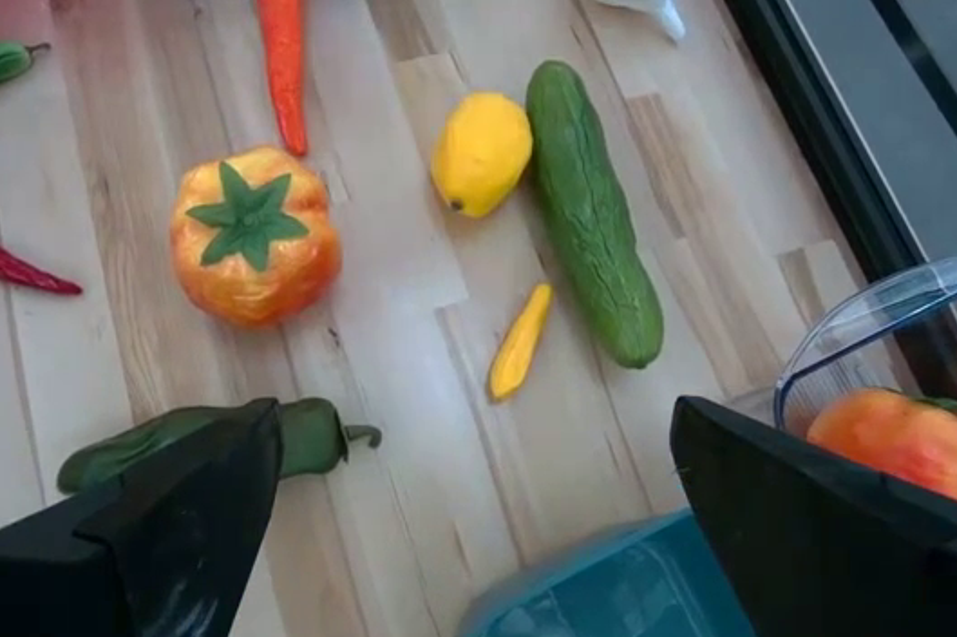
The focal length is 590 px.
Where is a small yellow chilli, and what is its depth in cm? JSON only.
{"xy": [520, 341], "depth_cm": 29.5}
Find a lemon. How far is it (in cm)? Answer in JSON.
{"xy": [482, 151], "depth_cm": 28.5}
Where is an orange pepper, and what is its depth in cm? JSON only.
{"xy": [254, 236], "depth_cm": 24.3}
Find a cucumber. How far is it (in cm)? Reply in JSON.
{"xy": [592, 210], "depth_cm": 29.1}
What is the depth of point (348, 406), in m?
0.290
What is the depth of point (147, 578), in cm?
6.5
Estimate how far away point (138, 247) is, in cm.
30.0
